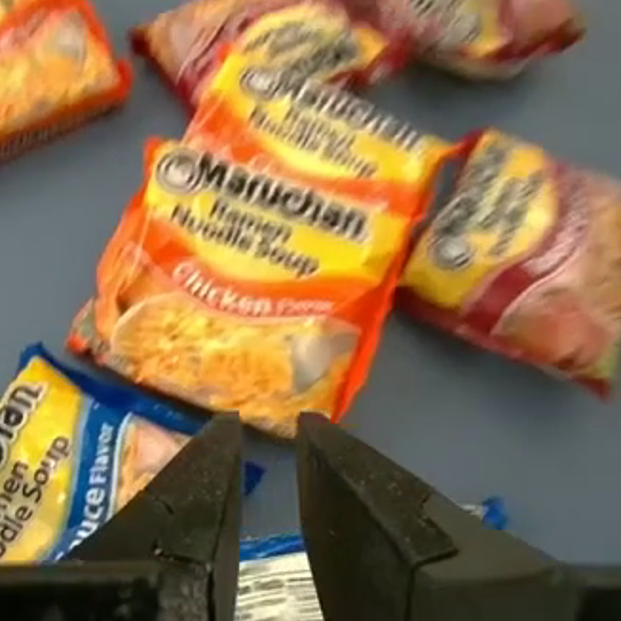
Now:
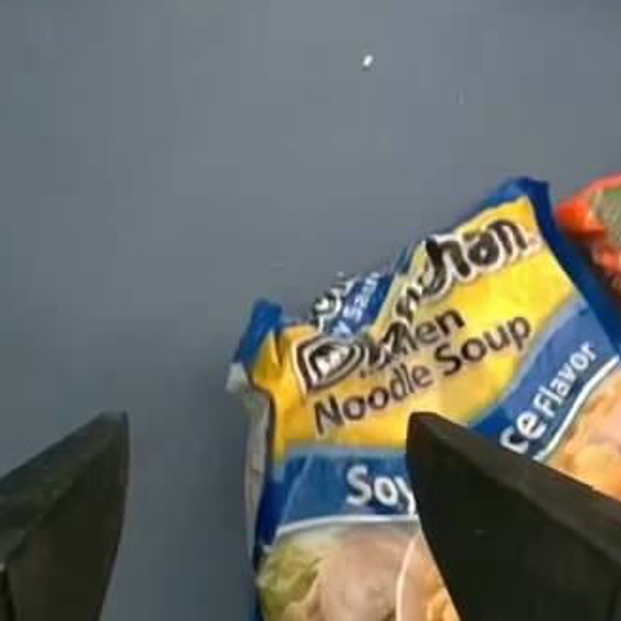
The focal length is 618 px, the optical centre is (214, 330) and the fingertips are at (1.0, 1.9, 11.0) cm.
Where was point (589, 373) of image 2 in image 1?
[114, 439]
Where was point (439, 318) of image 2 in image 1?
[13, 471]
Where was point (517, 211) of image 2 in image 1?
[28, 372]
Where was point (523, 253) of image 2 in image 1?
[38, 399]
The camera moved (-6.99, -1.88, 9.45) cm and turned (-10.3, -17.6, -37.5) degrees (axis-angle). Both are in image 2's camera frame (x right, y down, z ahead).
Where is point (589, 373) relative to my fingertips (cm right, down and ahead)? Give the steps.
In image 1: (114, 439)
Lens distortion: small
Corrected for the turn = (114, 439) rotated by (10.3, 17.6, 37.5) degrees = (283, 311)
Parallax in x = 283 - 589 = -306 px
Pixels from centre = 283 - 214 = 69 px
Depth = (focal length * move right - pixels from centre * move ahead) / parallax = (618 * (-6.99) - 69 * 9.45) / (-306) = (-4319.82 - 652.05) / (-306) = -4971.87 / (-306) = 16.2 cm
Right of the camera: about 10.0 cm
Down from the camera: about 1.1 cm
Offset = (right, down, depth) - fingertips = (10.0, 1.1, 16.2) - (1.0, 1.9, 11.0) = (9.0, -0.8, 5.2) cm
Between the fingers? no
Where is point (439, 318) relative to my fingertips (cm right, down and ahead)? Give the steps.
In image 1: (13, 471)
Lens distortion: small
Corrected for the turn = (13, 471) rotated by (10.3, 17.6, 37.5) degrees = (192, 277)
Parallax in x = 192 - 439 = -247 px
Pixels from centre = 192 - 214 = -22 px
Depth = (focal length * move right - pixels from centre * move ahead) / parallax = (618 * (-6.99) - (-22) * 9.45) / (-247) = (-4319.82 - (-207.9)) / (-247) = -4111.92 / (-247) = 16.6 cm
Right of the camera = (x - centre x) * depth / focal length = (439 - 214) * 16.6 / 618 = 6.0 cm
Down from the camera = (y - centre y) * depth / focal length = (318 - 330) * 16.6 / 618 = -0.3 cm
Offset = (right, down, depth) - fingertips = (6.0, -0.3, 16.6) - (1.0, 1.9, 11.0) = (5.0, -2.2, 5.6) cm
Between the fingers? no
